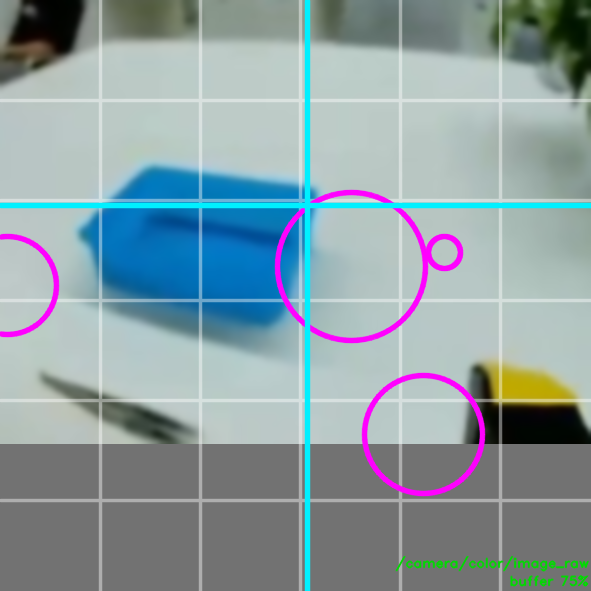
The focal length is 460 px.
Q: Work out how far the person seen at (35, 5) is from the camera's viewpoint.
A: 68.4 inches
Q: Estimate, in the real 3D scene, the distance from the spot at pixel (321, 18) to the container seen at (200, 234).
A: 95.0 inches
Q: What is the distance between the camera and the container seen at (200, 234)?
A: 16.6 inches
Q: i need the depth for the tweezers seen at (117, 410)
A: 10.4 inches
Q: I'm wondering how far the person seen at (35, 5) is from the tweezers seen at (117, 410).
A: 85.1 inches
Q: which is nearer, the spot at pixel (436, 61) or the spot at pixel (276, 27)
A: The spot at pixel (436, 61)
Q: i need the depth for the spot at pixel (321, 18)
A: 98.6 inches
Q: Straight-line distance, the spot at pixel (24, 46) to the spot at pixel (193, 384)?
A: 81.6 inches
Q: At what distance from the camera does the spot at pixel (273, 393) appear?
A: 11.3 inches
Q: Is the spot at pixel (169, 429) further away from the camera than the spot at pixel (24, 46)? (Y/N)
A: N
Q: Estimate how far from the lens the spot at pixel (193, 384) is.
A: 11.4 inches
